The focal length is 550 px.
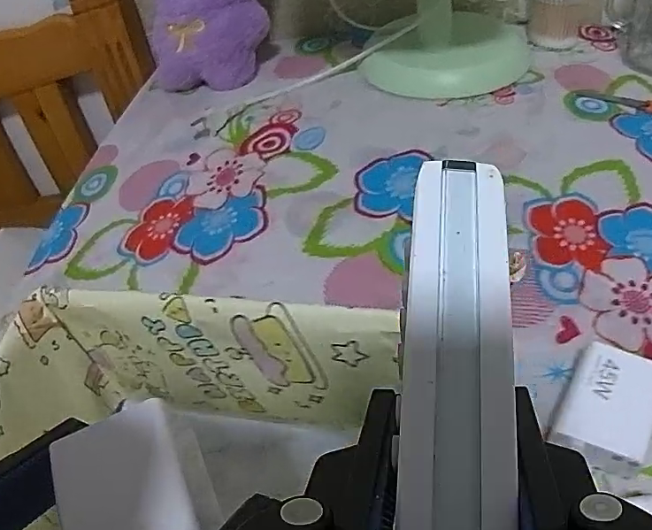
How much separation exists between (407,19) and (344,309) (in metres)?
0.455

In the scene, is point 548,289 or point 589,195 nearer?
point 548,289

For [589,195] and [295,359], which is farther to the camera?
[589,195]

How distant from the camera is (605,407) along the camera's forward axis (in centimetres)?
21.9

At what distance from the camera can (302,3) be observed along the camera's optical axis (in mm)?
584

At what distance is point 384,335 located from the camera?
0.646 feet

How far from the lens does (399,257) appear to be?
1.121 feet

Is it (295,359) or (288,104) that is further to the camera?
(288,104)

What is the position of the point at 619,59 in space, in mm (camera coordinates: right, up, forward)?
(294, 217, 475)

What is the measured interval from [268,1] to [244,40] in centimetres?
10.4

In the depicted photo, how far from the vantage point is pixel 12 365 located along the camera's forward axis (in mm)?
215

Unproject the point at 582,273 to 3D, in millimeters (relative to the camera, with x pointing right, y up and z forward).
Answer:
(154, -5, 304)

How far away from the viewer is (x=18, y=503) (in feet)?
0.390

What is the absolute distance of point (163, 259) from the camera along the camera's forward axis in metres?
0.386

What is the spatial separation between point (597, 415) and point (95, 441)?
205 millimetres

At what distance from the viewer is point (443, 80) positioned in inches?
17.96

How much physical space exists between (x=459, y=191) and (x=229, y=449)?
189mm
